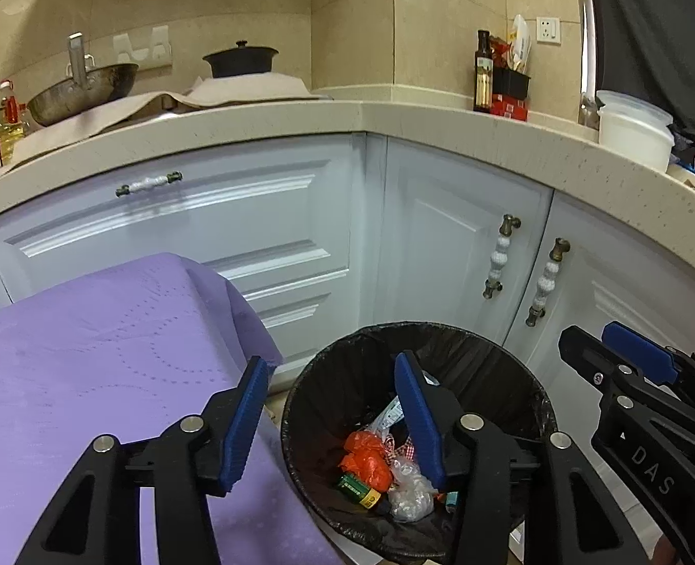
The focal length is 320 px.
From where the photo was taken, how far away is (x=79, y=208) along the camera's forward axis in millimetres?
380

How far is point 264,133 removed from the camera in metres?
0.48

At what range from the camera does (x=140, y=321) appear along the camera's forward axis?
0.825 feet

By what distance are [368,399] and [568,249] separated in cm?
31.6

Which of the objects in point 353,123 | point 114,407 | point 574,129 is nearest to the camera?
point 114,407

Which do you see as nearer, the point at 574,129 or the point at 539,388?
the point at 539,388

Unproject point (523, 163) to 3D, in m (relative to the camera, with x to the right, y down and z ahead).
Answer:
(0.198, -0.133, 0.294)

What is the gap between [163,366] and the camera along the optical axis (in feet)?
0.69

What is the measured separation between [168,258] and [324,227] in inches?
14.16

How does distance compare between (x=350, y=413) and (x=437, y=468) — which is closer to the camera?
(x=437, y=468)

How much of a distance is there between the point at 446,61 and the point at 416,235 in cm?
51.6

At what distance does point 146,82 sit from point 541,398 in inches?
47.78

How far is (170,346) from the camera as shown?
0.23 m

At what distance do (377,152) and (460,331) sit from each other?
0.39m

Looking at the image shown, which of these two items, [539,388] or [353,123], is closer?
[539,388]

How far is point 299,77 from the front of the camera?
93.9 cm

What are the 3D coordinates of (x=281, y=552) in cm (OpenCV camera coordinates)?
(-3.1, 13.8, 11.3)

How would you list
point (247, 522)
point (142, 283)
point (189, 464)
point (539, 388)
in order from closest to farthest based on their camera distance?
point (189, 464)
point (247, 522)
point (539, 388)
point (142, 283)

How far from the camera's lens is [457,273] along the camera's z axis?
0.48 m

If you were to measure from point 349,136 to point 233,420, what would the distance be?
1.938ft

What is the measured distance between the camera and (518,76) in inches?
24.47

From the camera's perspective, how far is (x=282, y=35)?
83.0cm

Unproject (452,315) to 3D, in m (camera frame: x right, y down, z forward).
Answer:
(0.178, 0.055, 0.510)
